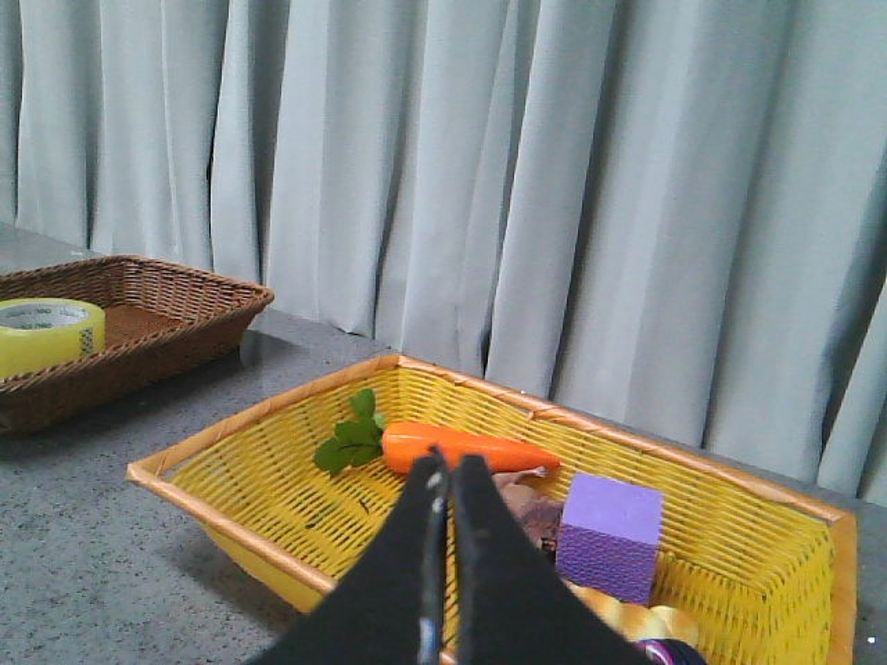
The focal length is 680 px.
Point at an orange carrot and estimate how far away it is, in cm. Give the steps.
Position in the image: (408, 439)
Opposite edges: (383, 447), (538, 447)
Span in the image = 538 - 383 = 155 px
Real span ≈ 12.3 cm
Distance from the camera = focal length · real span / span in the image = 680 · 12.3 / 155 = 54.0 cm
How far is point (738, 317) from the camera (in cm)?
66.9
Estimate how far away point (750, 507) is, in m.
0.471
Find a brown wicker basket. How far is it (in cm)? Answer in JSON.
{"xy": [164, 335], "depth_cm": 60.4}
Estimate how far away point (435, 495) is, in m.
0.095
